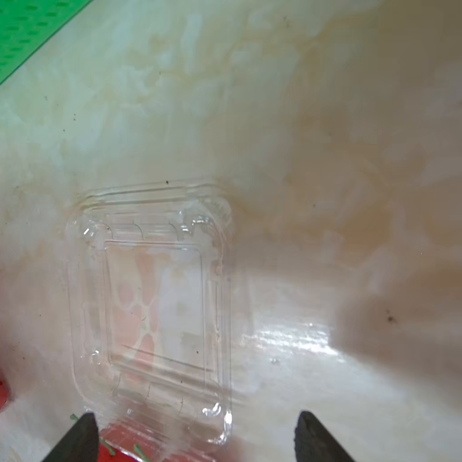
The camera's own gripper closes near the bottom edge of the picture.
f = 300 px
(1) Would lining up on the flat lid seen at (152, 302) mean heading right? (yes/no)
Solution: No
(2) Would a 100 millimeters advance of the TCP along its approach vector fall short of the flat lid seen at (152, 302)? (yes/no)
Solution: No
